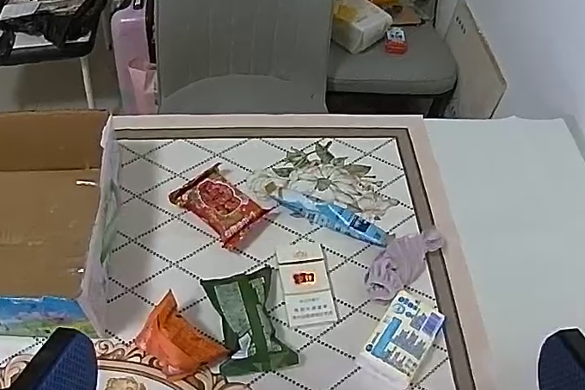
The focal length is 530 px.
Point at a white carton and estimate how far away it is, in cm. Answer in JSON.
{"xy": [309, 287], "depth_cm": 61.9}
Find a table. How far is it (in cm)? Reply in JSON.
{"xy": [528, 200], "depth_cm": 75.1}
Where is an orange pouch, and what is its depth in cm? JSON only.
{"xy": [177, 337], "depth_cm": 51.5}
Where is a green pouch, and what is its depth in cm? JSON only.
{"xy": [250, 316], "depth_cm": 54.7}
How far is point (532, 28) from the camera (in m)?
1.030
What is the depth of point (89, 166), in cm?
67.6
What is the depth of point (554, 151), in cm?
82.1
